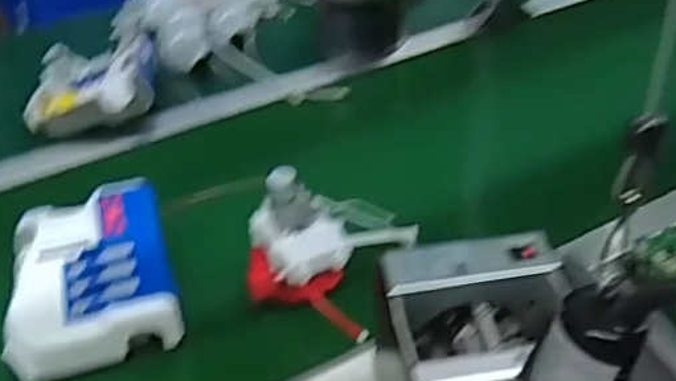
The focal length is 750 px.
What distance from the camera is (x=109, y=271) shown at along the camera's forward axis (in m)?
0.66

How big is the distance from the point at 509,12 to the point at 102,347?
2.520ft

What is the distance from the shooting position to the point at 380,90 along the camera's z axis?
1099 millimetres

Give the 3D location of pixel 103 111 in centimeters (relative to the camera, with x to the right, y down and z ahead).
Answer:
(-27.6, -9.3, 89.5)

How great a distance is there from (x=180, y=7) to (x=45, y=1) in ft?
3.89

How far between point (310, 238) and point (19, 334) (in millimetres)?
254

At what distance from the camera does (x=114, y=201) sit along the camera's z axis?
2.384 ft

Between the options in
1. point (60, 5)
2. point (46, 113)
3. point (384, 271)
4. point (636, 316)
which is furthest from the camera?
point (60, 5)

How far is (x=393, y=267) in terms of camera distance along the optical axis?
531mm

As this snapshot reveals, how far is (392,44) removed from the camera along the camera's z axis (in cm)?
103.9

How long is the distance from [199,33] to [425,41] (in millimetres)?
323

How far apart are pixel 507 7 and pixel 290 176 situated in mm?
571

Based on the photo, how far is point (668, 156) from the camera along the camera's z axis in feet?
4.75

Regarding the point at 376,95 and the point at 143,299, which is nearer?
the point at 143,299

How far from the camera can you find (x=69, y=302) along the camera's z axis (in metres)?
0.65

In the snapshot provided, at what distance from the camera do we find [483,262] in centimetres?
53.4

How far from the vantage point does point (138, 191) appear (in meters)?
0.74

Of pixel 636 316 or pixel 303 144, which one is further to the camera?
pixel 303 144

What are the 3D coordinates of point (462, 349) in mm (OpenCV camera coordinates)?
(87, 112, 528)

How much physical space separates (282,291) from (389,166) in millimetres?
507

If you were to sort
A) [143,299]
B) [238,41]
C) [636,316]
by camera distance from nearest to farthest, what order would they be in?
[636,316] → [143,299] → [238,41]

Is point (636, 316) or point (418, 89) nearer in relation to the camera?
point (636, 316)

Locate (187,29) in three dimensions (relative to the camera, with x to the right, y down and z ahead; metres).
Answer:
(-0.208, -0.222, 1.045)
